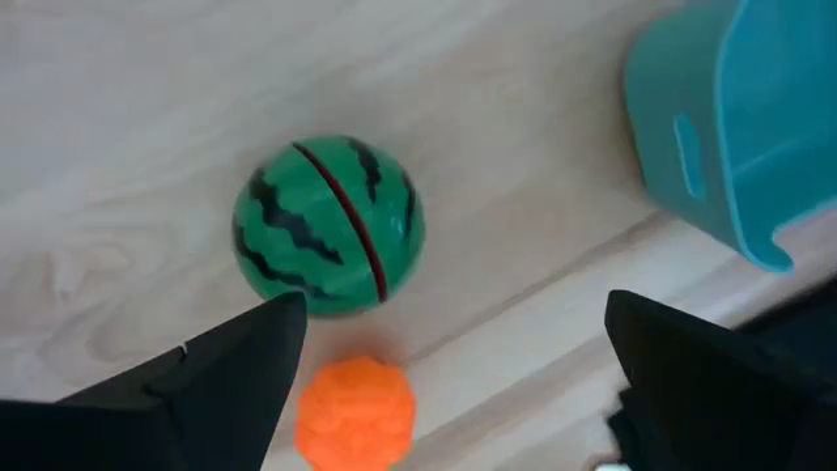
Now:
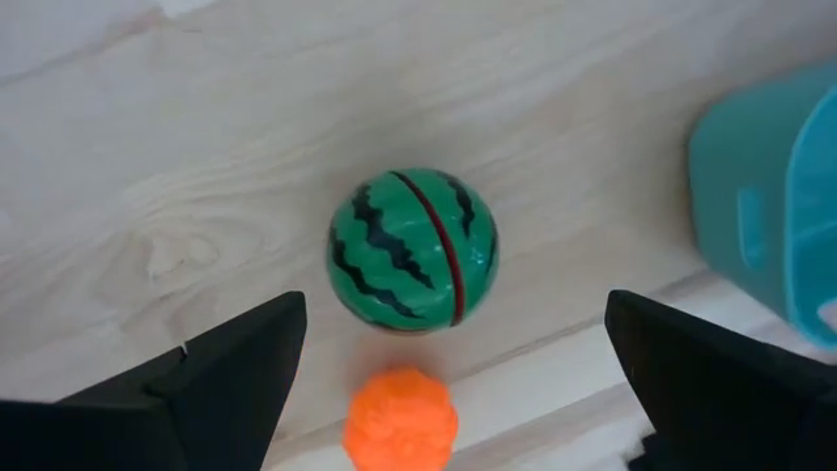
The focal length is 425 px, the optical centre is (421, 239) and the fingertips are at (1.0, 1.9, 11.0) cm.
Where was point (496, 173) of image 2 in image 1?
[419, 133]
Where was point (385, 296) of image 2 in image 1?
[293, 279]
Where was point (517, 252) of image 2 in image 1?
[456, 215]
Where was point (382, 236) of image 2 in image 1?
[281, 214]
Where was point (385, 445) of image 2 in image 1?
[335, 438]
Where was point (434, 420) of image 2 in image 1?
[389, 407]
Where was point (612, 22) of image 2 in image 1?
out of view
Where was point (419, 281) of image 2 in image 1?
[327, 259]
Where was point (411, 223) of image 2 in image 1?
[318, 197]
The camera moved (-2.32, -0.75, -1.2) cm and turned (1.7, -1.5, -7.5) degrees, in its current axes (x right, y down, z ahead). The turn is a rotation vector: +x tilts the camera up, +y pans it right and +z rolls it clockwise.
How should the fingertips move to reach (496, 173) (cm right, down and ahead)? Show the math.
Same point in image 1: (419, 133)
Lens distortion: small
Without the rotation = (419, 133) rotated by (-1.7, 1.5, 7.5) degrees = (443, 148)
Shift in x = 443 - 496 = -53 px
Pixels from centre = 443 - 421 = 22 px
Depth = (focal length · move right - pixels from centre · move ahead) / shift = (425 · (-2.32) - 22 · (-1.2)) / (-53) = (-986 - (-26.4)) / (-53) = -959.6 / (-53) = 18.1 cm
Right of the camera = (x - centre x) · depth / focal length = (496 - 421) · 18.1 / 425 = 3.2 cm
Down from the camera = (y - centre y) · depth / focal length = (173 - 239) · 18.1 / 425 = -2.8 cm
Offset = (right, down, depth) - fingertips = (3.2, -2.8, 18.1) - (1.0, 1.9, 11.0) = (2.2, -4.7, 7.1) cm
Would the fingertips close on that exact spot? no
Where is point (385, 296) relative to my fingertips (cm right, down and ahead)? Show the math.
Same point in image 1: (293, 279)
Lens distortion: small
Without the rotation = (293, 279) rotated by (-1.7, 1.5, 7.5) degrees = (300, 275)
Shift in x = 300 - 385 = -85 px
Pixels from centre = 300 - 421 = -121 px
Depth = (focal length · move right - pixels from centre · move ahead) / shift = (425 · (-2.32) - (-121) · (-1.2)) / (-85) = (-986 - 145.2) / (-85) = -1131.2 / (-85) = 13.3 cm
Right of the camera = (x - centre x) · depth / focal length = (385 - 421) · 13.3 / 425 = -1.1 cm
Down from the camera = (y - centre y) · depth / focal length = (296 - 239) · 13.3 / 425 = 1.8 cm
Offset = (right, down, depth) - fingertips = (-1.1, 1.8, 13.3) - (1.0, 1.9, 11.0) = (-2.1, -0.1, 2.3) cm
Would the fingertips close on that exact spot? no
